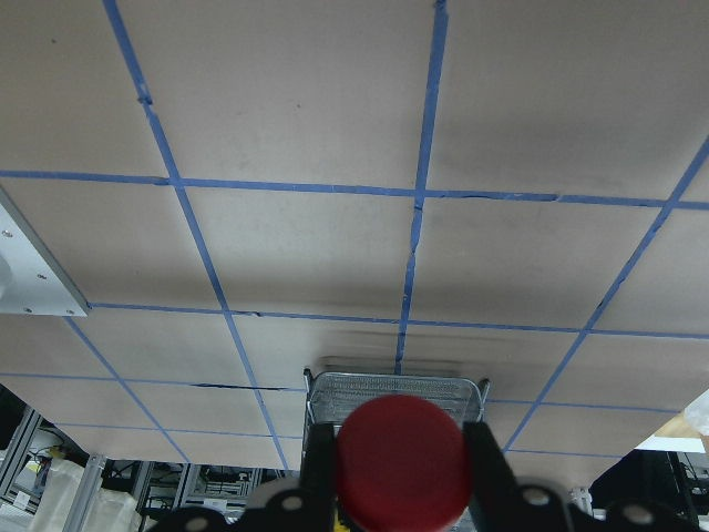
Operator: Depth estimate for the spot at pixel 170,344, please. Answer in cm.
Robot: 77.7 centimeters or so.
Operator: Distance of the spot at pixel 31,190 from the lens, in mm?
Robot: 527 millimeters from the camera.
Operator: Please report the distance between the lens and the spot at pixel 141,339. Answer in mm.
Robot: About 773 millimeters.
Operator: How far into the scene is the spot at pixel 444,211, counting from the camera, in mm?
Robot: 515 millimeters or so.
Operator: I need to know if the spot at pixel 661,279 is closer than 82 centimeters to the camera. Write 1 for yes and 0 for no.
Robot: 1
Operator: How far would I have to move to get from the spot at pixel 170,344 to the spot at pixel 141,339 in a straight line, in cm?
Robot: The distance is about 4.3 centimeters.
